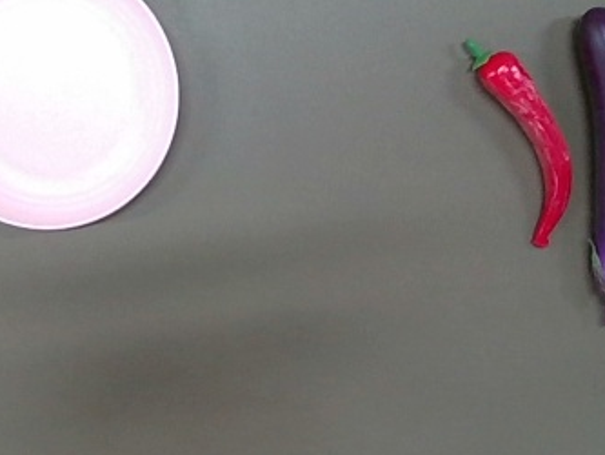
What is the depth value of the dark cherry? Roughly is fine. No dark cherry in this image
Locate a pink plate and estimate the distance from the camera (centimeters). (40, 88), 50 centimeters
